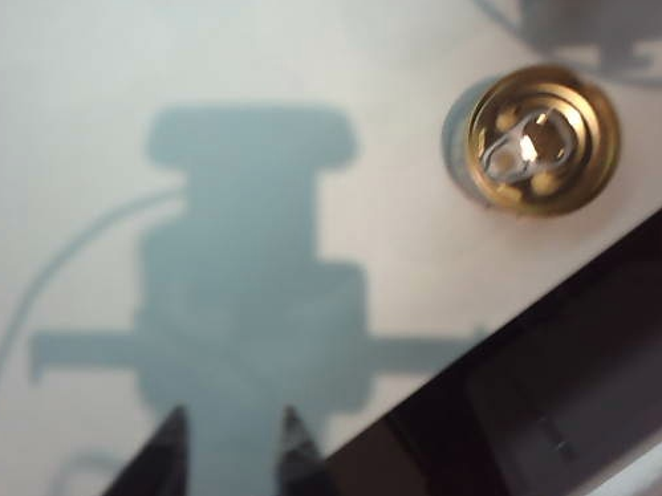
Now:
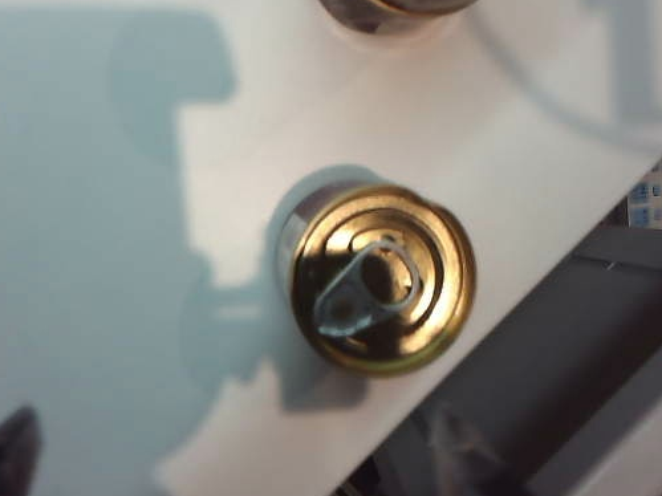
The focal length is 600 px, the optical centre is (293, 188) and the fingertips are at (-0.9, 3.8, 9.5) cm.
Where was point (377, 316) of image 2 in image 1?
[536, 168]
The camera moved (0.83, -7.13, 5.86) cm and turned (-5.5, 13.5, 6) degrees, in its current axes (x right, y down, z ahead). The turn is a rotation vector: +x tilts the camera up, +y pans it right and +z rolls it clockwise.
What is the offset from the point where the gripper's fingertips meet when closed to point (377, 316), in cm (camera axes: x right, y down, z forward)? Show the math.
Same point in image 1: (536, 168)
Lens distortion: small
Corrected for the turn = (536, 168) rotated by (5.5, -13.5, -6) degrees = (379, 96)
Shift in y = 96 − 316 = -220 px
Pixels from centre = 96 − 188 = -92 px
Depth = (focal length × move down − pixels from centre × move ahead) ÷ shift = (600 × (-7.13) − (-92) × 5.86) ÷ (-220) = (-4278 − (-539.12)) ÷ (-220) = -3738.88 ÷ (-220) = 17.0 cm
Right of the camera = (x − centre x) × depth ÷ focal length = (377 − 293) × 17.0 ÷ 600 = 2.4 cm
Down from the camera = (y − centre y) × depth ÷ focal length = (316 − 188) × 17.0 ÷ 600 = 3.6 cm
From the fingertips = (right, down, depth) − fingertips = (2.4, 3.6, 17.0) − (-0.9, 3.8, 9.5) = (3.3, -0.2, 7.5) cm
Would closing now pinch that exact spot? no
